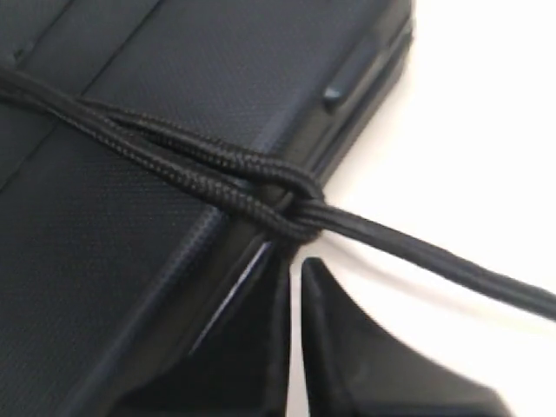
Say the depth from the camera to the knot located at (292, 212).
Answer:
The camera is 13.1 cm from the knot located at (292, 212).
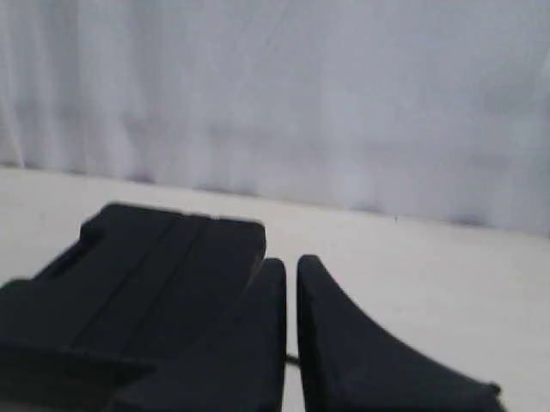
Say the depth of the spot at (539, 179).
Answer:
The camera is 70.1 cm from the spot at (539, 179).
